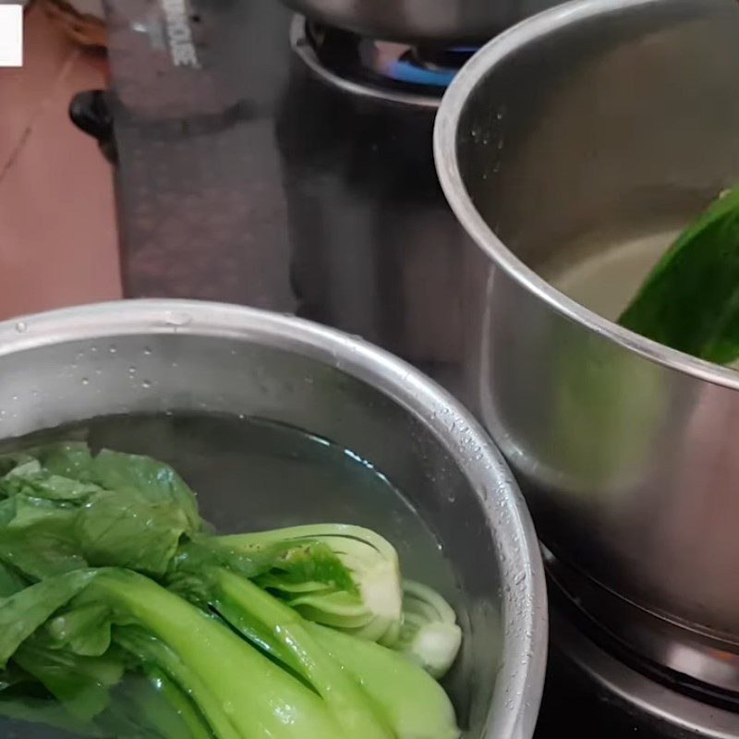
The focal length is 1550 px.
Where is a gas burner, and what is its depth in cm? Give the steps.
Position in the image: (378, 64)
Edges: (291, 42), (452, 78)
Span in the image = √((452 - 291)² + (78 - 42)²) = 165 px
Physical span ≈ 10.6 cm
Depth = focal length · physical span / span in the image = 1550 · 10.6 / 165 = 99.6 cm
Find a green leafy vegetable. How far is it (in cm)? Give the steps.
Position in the image: (334, 575)
Edges: (220, 537), (401, 607)
Span in the image = √((401 - 220)² + (607 - 537)²) = 194 px
Physical span ≈ 9.2 cm
Depth = focal length · physical span / span in the image = 1550 · 9.2 / 194 = 73.5 cm
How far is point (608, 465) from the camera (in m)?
0.680
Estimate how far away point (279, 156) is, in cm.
97.5
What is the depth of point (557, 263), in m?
0.910
